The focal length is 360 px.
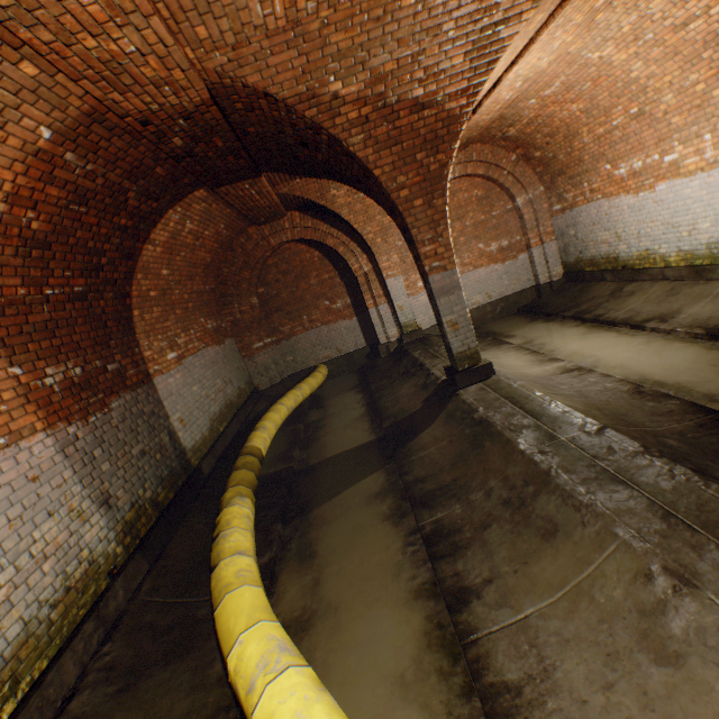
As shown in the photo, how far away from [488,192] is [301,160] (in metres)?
6.74

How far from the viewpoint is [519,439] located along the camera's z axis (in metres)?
3.86

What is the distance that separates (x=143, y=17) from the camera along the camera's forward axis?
7.80 feet

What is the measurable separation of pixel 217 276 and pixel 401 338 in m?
5.24

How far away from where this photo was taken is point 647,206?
281 inches

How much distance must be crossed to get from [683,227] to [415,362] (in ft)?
18.2

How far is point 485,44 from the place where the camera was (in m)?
3.95

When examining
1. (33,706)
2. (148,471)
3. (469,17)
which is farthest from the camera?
(148,471)

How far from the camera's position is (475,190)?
10.2 metres

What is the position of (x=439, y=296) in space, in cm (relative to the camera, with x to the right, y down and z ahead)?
(124, -98, 553)

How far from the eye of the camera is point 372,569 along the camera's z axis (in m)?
3.54

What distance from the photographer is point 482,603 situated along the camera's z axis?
2.68 m

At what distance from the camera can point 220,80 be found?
11.2 feet

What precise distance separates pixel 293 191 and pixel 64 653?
7.73 metres

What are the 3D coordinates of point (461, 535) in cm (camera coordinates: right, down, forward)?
(95, 164, 335)

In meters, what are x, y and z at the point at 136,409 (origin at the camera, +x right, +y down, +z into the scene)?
(-3.09, 0.69, 4.98)

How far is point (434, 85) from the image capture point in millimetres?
4160

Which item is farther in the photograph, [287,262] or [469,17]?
[287,262]

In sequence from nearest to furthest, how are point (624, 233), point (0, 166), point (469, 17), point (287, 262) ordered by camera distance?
point (0, 166)
point (469, 17)
point (624, 233)
point (287, 262)

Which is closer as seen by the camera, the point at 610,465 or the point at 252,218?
the point at 610,465

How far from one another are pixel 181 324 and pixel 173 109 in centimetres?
444

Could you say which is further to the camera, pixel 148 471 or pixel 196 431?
pixel 196 431

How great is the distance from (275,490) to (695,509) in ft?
15.6
